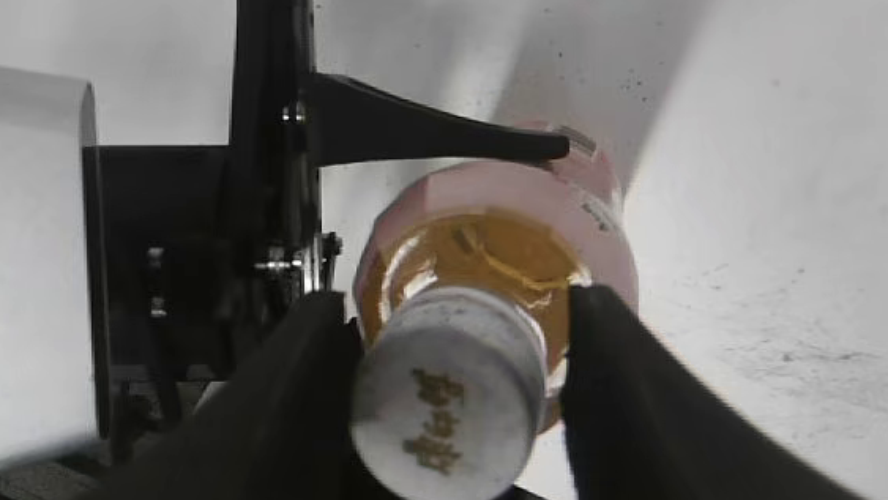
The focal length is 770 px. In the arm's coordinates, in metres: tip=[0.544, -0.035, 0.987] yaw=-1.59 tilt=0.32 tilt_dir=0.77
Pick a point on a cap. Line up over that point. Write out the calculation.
Cap: pixel (447, 412)
Spot straight below the gripper: (460, 345)
Gap right in the picture: about 0.000 m
Gap up in the picture: about -0.006 m
Picture right, in the arm's axes = (cos(yaw), sin(yaw)) = (cos(-1.59), sin(-1.59)) = (-0.019, -1.000)
Picture up, in the arm's axes = (-sin(yaw), cos(yaw)) = (1.000, -0.019)
Move = gap right * picture right + gap up * picture up = 0.000 * (-0.019, -1.000) + (-0.006) * (1.000, -0.019) = (-0.006, 0.000) m
Target = tip + move = (0.544, -0.035) + (-0.006, 0.000) = (0.538, -0.035) m
Length of the move = sqrt((-0.006)^2 + 0.000^2) = 0.006 m
Already lined up (within 0.02 m)? 0.006 < 0.02, so yes
